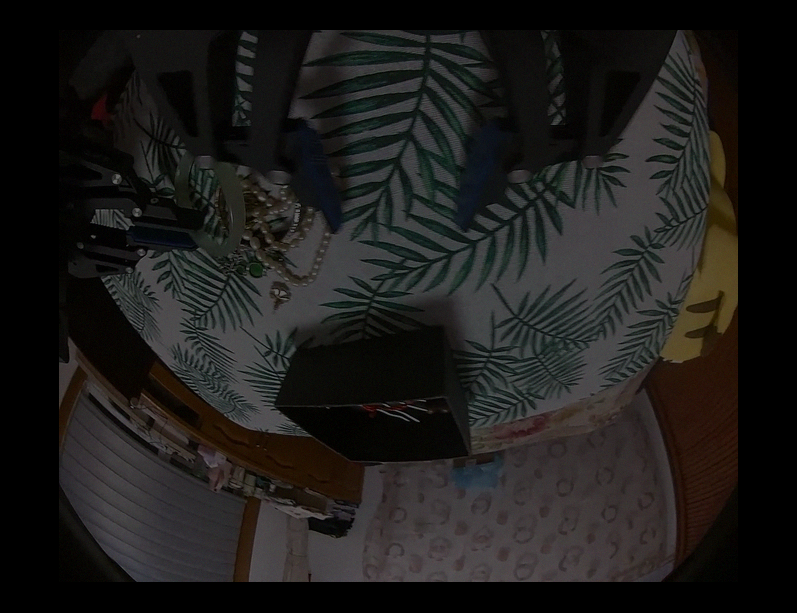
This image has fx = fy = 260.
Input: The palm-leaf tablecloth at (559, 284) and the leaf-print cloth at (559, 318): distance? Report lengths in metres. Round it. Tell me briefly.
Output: About 0.03m.
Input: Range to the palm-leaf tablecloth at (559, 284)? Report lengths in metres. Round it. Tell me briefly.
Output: Maybe 0.15m.
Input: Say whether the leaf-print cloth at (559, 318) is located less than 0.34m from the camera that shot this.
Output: yes
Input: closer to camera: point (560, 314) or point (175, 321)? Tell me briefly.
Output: The closer one is point (560, 314).
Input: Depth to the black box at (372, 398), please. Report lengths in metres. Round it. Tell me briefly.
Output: Roughly 0.14m.
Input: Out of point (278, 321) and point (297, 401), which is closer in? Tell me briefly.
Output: I'd say point (297, 401).
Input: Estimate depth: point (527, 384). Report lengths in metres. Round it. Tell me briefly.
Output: About 0.22m from the camera.
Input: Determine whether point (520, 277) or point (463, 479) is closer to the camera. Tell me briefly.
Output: That would be point (520, 277).
